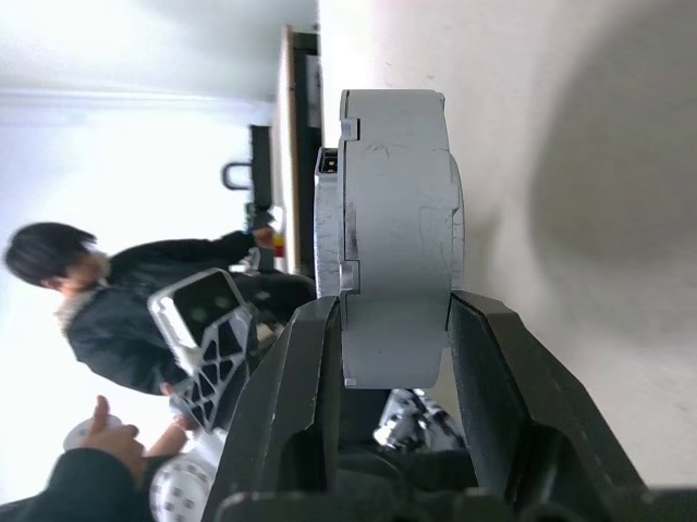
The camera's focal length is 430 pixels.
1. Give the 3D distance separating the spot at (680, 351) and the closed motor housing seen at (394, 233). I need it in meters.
approx 0.091 meters
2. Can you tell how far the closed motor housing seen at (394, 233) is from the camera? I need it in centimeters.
9.2 centimeters from the camera.
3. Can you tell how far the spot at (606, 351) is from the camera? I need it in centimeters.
I'd say 14.2 centimeters.
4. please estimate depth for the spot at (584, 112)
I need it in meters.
About 0.146 meters.
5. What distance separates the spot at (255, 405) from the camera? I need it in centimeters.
Depth: 6.4 centimeters.
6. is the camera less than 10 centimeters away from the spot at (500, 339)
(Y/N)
Y.
